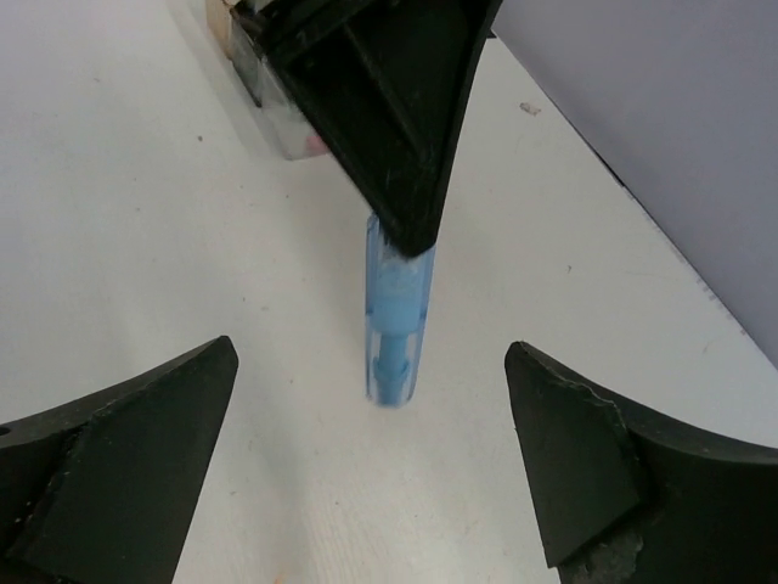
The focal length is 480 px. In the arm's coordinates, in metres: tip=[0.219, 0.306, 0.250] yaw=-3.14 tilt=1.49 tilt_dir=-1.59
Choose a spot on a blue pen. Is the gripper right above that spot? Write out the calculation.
Blue pen: at (398, 280)
Going straight down, the gripper lands at: (288, 498)
Offset right in the picture ≈ 0.012 m
Offset up in the picture ≈ 0.037 m
Picture right, in the arm's axes = (cos(yaw), sin(yaw)) = (cos(-3.14), sin(-3.14)) = (-1.000, -0.002)
Picture up, in the arm's axes = (-sin(yaw), cos(yaw)) = (0.002, -1.000)
Move = offset right · picture right + offset up · picture up = 0.012 · (-1.000, -0.002) + 0.037 · (0.002, -1.000) = (-0.012, -0.037) m
Target = tip + move = (0.219, 0.306) + (-0.012, -0.037) = (0.207, 0.269) m
Length of the move = √((-0.012)² + (-0.037)²) = 0.039 m
Lined up (within 0.02 m)? 0.039 ≥ 0.02, so no
